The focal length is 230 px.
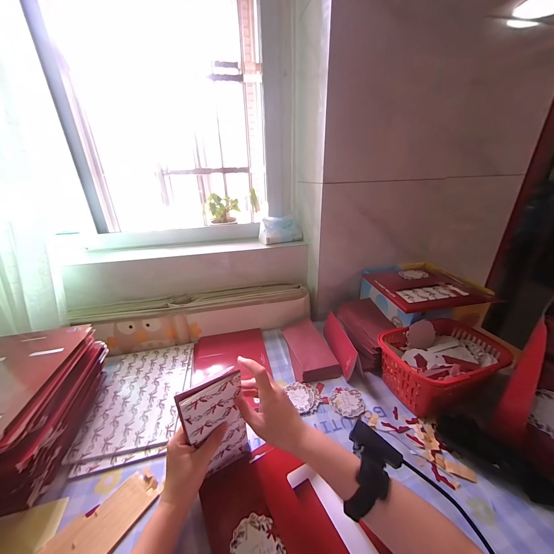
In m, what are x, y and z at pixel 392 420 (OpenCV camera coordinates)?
(0.218, 0.272, 0.445)

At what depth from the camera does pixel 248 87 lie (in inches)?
47.70

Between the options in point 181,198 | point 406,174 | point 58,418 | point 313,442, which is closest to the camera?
point 313,442

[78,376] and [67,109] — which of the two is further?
[67,109]

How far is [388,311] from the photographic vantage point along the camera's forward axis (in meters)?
0.628

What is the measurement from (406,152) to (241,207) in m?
0.681

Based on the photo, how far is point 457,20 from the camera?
1.776 feet

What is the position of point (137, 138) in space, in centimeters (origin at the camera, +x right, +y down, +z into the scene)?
(-52.7, -52.5, 88.8)

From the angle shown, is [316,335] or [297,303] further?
[297,303]

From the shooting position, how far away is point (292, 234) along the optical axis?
0.780m

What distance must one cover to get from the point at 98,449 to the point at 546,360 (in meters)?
0.705

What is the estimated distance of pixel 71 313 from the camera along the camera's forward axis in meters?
0.632

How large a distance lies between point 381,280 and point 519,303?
1.120 meters

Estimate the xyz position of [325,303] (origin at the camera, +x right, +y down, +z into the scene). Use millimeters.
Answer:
(155, 83, 742)

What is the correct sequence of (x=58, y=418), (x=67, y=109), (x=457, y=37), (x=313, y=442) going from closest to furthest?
1. (x=313, y=442)
2. (x=58, y=418)
3. (x=457, y=37)
4. (x=67, y=109)

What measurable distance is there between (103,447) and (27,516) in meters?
0.100

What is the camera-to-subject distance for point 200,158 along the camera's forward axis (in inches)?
39.31

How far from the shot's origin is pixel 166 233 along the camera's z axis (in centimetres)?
88.7

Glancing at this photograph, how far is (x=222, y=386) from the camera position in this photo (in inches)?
12.94

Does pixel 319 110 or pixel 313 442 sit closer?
pixel 313 442

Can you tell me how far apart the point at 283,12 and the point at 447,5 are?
39.3cm

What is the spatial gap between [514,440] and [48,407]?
73.7cm

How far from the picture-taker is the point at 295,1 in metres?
0.623
